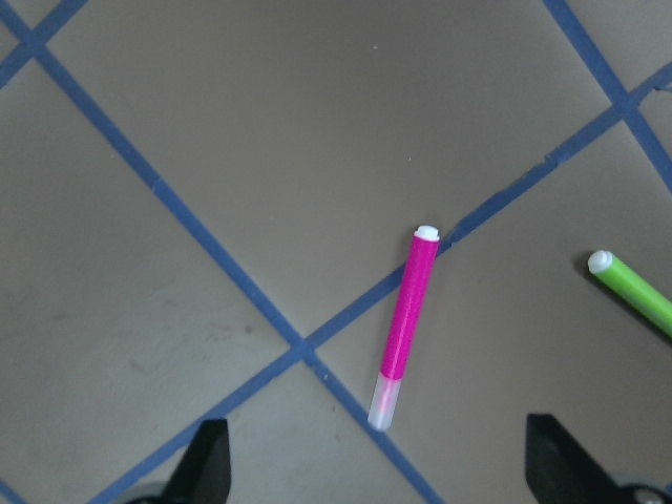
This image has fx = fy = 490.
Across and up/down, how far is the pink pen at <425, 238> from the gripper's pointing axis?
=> right by 3.8 centimeters, up by 5.1 centimeters
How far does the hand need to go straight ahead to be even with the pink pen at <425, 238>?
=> 12.9 centimeters
